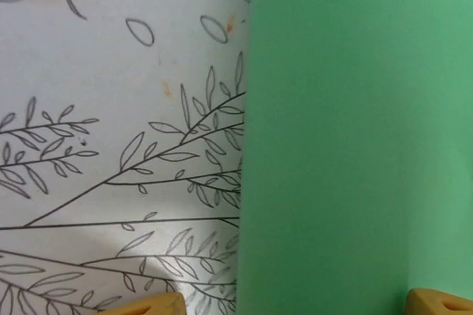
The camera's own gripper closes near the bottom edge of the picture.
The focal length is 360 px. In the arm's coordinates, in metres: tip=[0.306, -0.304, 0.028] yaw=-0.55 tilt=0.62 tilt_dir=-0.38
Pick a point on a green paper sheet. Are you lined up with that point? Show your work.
Green paper sheet: at (400, 68)
Spot straight below the gripper: (291, 305)
Gap right in the image ≈ 0.031 m
Gap up in the image ≈ 0.059 m
Image right, in the arm's axes = (cos(yaw), sin(yaw)) = (cos(-0.55), sin(-0.55)) = (0.853, -0.523)
Image up, in the arm's axes = (-sin(yaw), cos(yaw)) = (0.523, 0.853)
Move = gap right × image right + gap up × image up = 0.031 × (0.853, -0.523) + 0.059 × (0.523, 0.853) = (0.057, 0.034) m
New position = tip + move = (0.306, -0.304) + (0.057, 0.034) = (0.363, -0.270) m
Length of the move = √(0.057² + 0.034²) = 0.066 m
Lined up (within 0.02 m)? 0.066 ≥ 0.02, so no
